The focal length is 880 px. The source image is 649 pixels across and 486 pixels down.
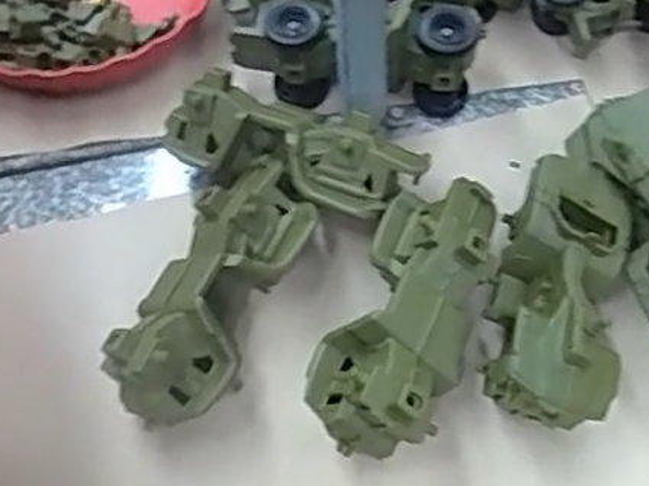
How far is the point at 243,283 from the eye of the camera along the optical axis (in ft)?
1.939

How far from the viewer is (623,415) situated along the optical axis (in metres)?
0.562

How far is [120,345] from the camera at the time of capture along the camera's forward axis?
20.79 inches

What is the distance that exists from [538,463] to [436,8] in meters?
0.341

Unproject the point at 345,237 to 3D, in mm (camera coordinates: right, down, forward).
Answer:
(16, -4, 645)

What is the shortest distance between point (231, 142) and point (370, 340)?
194 millimetres

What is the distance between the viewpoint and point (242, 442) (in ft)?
1.895

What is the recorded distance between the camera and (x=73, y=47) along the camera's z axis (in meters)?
0.730

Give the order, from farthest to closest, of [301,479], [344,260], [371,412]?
1. [344,260]
2. [301,479]
3. [371,412]

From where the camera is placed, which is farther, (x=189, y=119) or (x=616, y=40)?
(x=616, y=40)

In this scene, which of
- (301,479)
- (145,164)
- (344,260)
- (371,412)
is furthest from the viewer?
(145,164)

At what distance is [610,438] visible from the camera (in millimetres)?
554

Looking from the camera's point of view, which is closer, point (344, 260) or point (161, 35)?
point (344, 260)

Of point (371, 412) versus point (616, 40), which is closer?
point (371, 412)

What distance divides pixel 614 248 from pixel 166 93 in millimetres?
379

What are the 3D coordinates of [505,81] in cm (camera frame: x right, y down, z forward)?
(14.7, -13.1, 70.9)

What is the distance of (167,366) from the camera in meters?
0.526

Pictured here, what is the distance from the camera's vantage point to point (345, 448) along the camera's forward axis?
524 mm

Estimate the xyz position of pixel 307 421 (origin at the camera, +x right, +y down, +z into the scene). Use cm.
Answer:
(-1.1, 11.7, 57.6)

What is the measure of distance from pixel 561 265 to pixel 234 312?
0.717 ft

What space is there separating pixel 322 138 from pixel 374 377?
185 mm

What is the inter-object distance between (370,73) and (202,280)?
19.8 cm

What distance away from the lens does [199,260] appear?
22.03 inches
